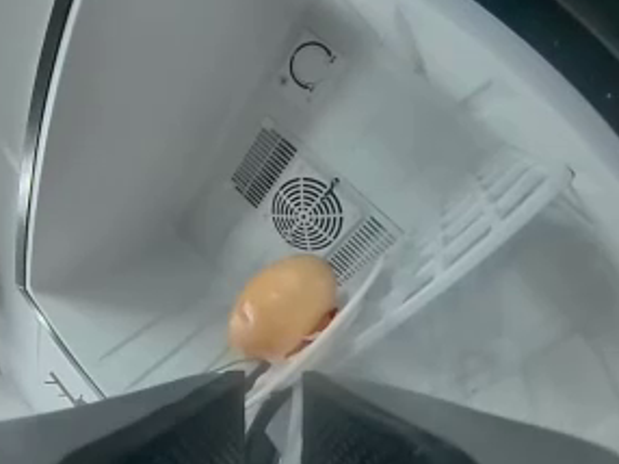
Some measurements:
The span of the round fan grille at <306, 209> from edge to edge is 8.2 centimeters.
